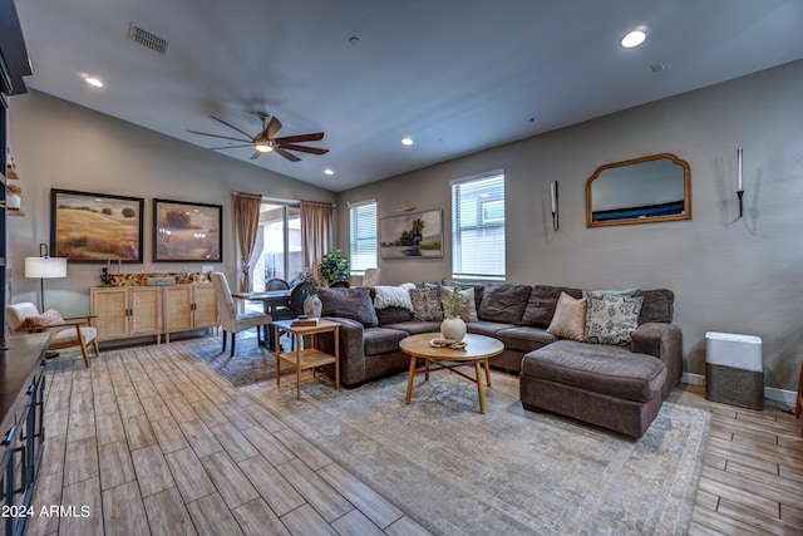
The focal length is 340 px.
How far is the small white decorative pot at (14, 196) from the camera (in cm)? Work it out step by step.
Endpoints: (13, 184), (13, 210)
Actual size ≈ 26.8 cm
Size in pixels = 210 - 184 = 26 px
Depth = focal length · actual size / size in pixels = 340 · 26.8 / 26 = 350.5 cm
